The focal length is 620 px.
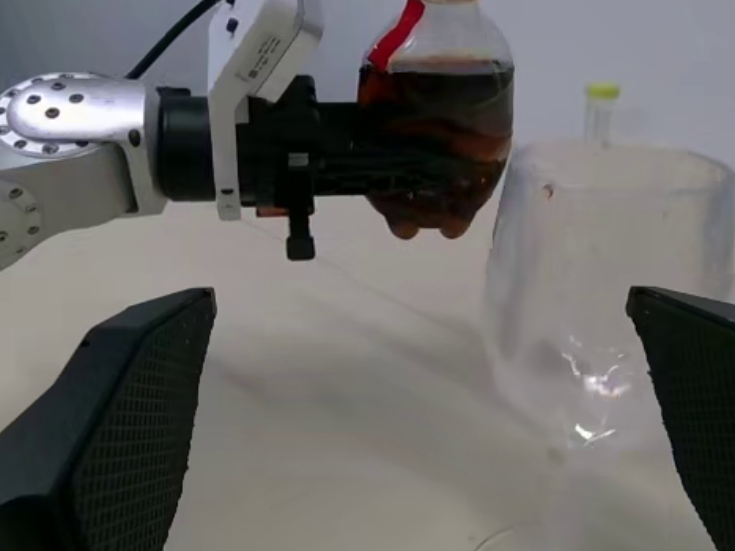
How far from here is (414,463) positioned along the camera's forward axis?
0.987 ft

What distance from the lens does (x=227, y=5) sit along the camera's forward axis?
23.8 centimetres

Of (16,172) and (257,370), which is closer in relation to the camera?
(16,172)

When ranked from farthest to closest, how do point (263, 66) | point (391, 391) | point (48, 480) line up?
point (391, 391)
point (263, 66)
point (48, 480)

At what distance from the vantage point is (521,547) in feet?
0.85

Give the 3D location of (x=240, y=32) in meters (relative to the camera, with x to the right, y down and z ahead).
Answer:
(-0.046, -0.088, 0.218)

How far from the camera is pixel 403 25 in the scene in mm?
234

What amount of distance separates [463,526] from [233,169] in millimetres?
180

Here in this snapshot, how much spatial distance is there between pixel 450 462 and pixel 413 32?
7.74 inches

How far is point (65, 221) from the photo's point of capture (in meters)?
0.26

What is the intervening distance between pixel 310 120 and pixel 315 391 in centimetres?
16.2

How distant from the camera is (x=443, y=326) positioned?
405 mm

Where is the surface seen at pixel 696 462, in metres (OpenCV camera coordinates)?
(0.045, 0.025, 0.085)

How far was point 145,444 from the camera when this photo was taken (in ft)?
0.24

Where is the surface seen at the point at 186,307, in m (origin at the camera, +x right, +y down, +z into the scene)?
(-0.026, 0.005, 0.089)

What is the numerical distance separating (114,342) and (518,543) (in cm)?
23.3

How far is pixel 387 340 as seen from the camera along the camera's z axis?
15.56 inches

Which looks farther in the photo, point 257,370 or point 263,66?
point 257,370

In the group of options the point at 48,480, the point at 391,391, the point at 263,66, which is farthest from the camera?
the point at 391,391

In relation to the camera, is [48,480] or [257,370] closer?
[48,480]

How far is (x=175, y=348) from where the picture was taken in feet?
0.28

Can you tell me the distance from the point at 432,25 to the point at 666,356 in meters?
0.17

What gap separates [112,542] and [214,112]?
19.8cm
